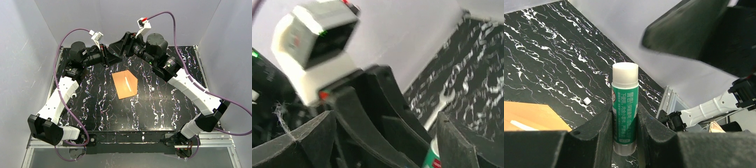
From the wrist camera view, is the glue stick at (x=434, y=162) on the gripper's left side? Yes or no?
no
